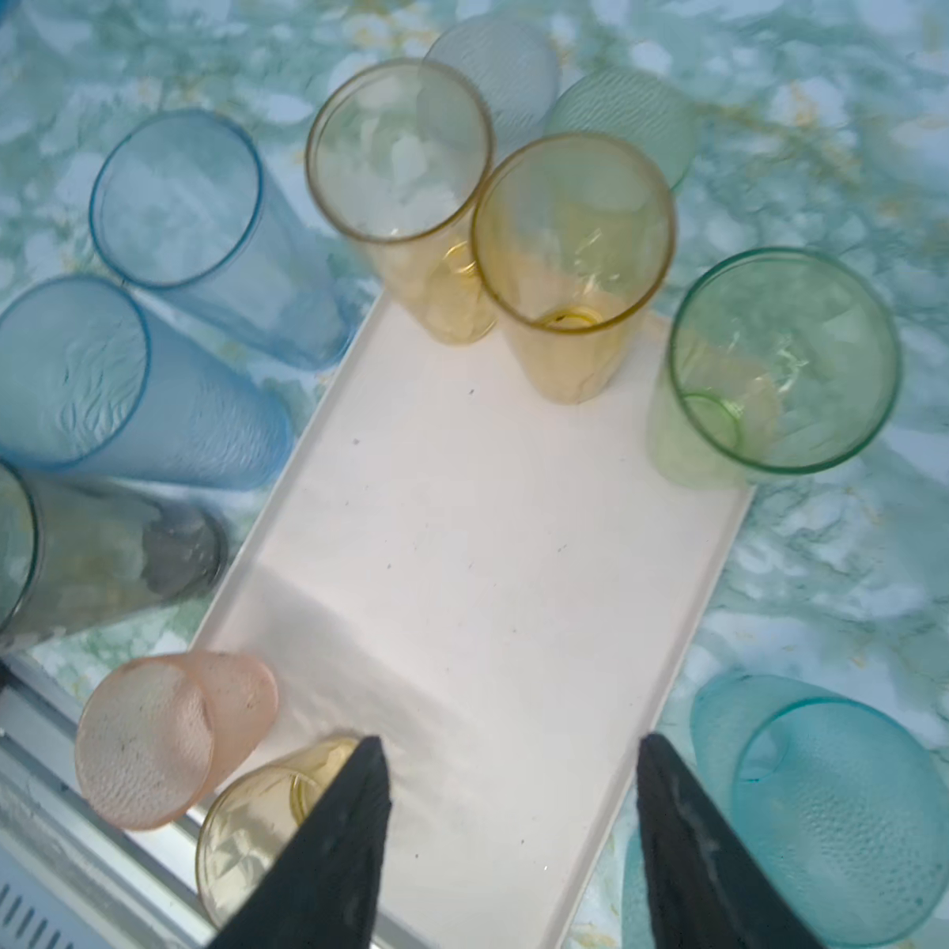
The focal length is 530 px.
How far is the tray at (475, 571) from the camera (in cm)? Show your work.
Real size ~ 27.5 cm
Edges: (261, 515), (667, 691)
Apparent size = sqrt((667 - 261)**2 + (691 - 515)**2) = 443 px
Depth = focal length * real size / apparent size = 530 * 27.5 / 443 = 32.9 cm
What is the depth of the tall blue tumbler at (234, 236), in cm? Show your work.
Real size ~ 7.1 cm
Edges: (192, 315), (269, 173)
Apparent size = sqrt((269 - 192)**2 + (315 - 173)**2) = 162 px
Depth = focal length * real size / apparent size = 530 * 7.1 / 162 = 23.2 cm
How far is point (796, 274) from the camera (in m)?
0.21
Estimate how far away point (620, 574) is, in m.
0.33
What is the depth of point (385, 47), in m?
0.41
